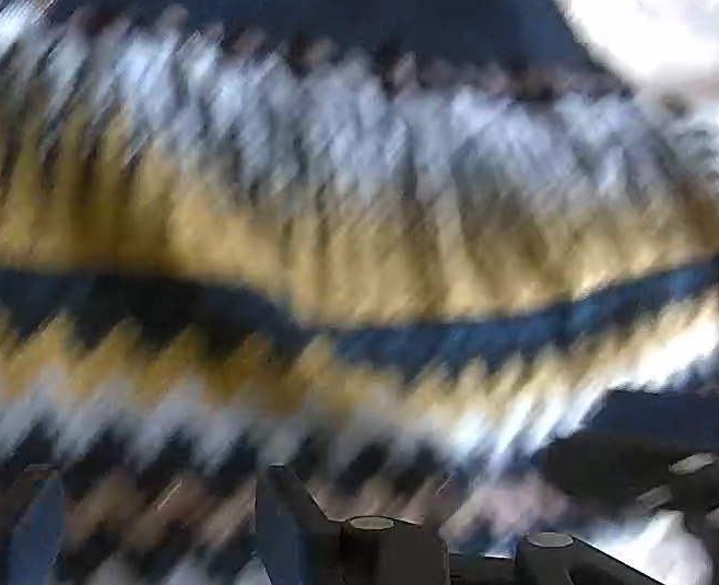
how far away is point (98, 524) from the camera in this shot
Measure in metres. 0.172 m
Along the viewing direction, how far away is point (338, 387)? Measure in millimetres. 215 mm
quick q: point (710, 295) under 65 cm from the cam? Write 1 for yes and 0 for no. 1
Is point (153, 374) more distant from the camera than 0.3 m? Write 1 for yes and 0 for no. 0
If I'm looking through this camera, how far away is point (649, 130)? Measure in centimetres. 38.1 cm
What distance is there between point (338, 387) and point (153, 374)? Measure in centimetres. 5.1 cm
